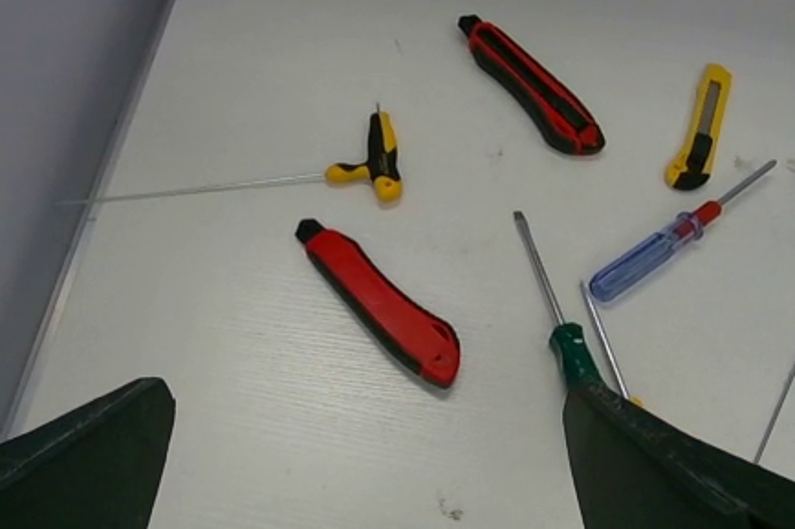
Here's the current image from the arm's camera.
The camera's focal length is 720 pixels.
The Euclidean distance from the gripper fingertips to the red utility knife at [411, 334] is 32.3 centimeters.
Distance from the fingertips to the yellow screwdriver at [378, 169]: 39.7 centimeters.
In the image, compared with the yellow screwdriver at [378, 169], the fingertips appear lower.
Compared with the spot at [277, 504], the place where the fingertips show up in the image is higher.
